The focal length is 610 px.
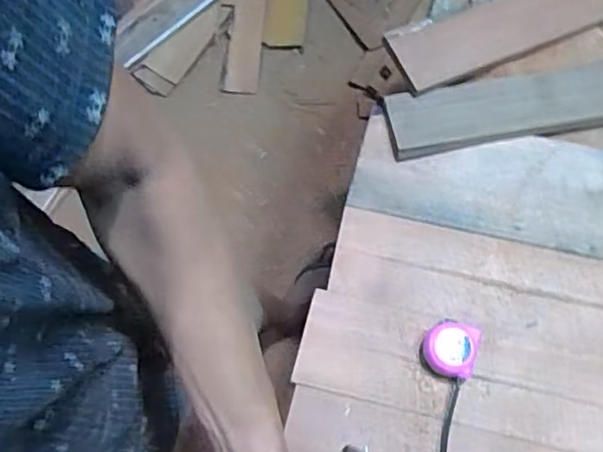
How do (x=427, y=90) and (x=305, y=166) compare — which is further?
(x=305, y=166)

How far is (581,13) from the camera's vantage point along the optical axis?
99.0cm

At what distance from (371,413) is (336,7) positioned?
1368 millimetres

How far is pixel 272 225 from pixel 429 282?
79.4cm

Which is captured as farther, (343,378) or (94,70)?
(343,378)

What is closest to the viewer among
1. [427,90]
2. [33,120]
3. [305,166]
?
[33,120]

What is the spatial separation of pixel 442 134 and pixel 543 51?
0.244 meters

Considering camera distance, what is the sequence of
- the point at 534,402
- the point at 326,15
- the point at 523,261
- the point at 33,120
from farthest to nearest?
the point at 326,15 > the point at 523,261 > the point at 534,402 > the point at 33,120

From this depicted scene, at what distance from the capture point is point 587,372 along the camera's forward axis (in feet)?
2.503

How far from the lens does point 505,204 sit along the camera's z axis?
0.862m

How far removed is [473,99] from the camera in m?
0.925

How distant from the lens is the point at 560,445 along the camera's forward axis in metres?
0.734

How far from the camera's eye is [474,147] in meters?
0.899

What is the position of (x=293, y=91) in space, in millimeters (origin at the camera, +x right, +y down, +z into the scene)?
(-21, -380, 1734)

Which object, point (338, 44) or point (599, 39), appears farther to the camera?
point (338, 44)

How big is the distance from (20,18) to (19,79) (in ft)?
0.084

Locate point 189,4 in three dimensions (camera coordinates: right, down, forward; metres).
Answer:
(-0.326, -0.646, 1.810)

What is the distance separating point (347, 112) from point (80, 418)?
1.369 meters

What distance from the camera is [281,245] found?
1538 millimetres

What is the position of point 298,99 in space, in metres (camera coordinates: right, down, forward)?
(-0.006, -0.353, 1.719)

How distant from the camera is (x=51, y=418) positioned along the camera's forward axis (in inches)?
14.37

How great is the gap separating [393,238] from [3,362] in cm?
62.0

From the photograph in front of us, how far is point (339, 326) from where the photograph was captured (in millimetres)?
811
